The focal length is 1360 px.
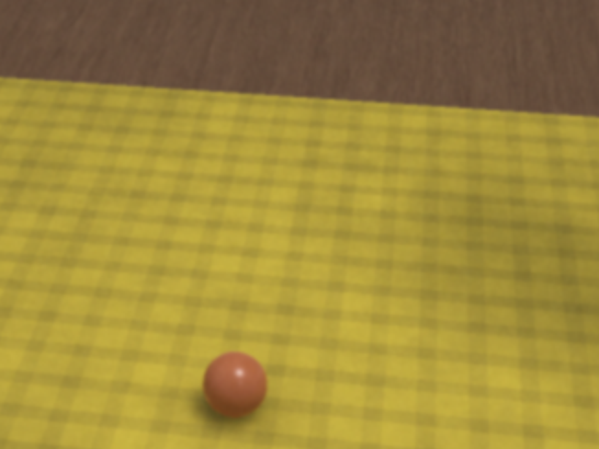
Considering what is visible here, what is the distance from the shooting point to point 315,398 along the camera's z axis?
91.5cm

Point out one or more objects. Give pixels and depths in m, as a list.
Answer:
- ball (234, 383): 0.870 m

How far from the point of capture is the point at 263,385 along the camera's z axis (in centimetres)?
88.1

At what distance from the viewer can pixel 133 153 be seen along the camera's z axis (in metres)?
1.167

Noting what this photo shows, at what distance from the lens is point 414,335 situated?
97.5 centimetres

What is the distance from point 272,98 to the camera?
1255 millimetres
